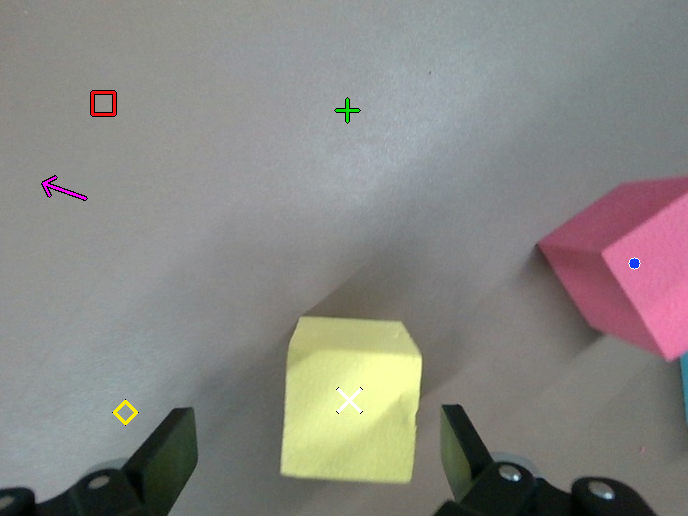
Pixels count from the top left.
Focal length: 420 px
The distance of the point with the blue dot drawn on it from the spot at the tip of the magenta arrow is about 30.0 centimetres.
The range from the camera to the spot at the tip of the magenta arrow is 22.9 centimetres.
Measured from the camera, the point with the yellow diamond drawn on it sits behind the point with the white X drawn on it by 6.7 centimetres.
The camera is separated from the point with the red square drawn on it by 22.4 centimetres.
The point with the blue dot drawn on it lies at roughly 17.7 centimetres from the camera.
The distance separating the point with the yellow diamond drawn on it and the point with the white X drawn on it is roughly 15.1 centimetres.
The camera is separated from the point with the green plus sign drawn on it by 22.6 centimetres.
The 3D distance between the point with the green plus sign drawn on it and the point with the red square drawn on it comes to 13.3 centimetres.
